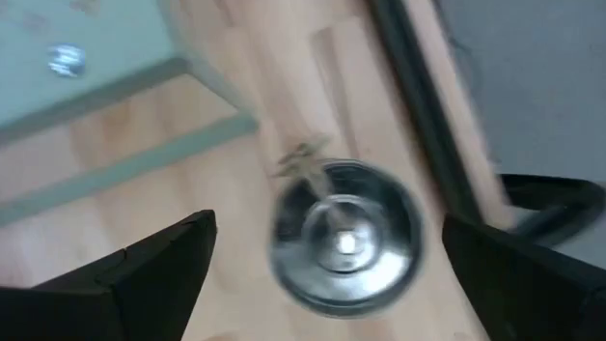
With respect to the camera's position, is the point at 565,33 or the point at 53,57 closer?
the point at 53,57

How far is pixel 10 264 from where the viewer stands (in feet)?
0.810

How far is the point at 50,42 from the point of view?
0.086 meters

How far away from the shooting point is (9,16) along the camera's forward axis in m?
0.086

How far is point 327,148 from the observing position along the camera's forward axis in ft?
0.768

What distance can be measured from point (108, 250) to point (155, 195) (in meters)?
0.058

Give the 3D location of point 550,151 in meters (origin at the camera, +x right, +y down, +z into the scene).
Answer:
(0.804, -0.063, 1.012)

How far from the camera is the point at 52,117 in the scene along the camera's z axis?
92 millimetres

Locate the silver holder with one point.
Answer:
[344,237]

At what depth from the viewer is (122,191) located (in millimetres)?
239

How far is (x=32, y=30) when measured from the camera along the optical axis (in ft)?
0.282

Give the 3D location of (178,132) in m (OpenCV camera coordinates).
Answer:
(-0.095, -0.029, 0.237)

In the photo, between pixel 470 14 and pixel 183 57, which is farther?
pixel 470 14

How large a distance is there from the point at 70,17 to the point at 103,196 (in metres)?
0.189

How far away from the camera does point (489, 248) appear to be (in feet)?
0.275

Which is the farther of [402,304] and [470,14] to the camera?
[470,14]

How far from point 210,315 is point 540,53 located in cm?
123.4

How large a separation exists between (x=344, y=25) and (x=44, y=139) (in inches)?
9.71
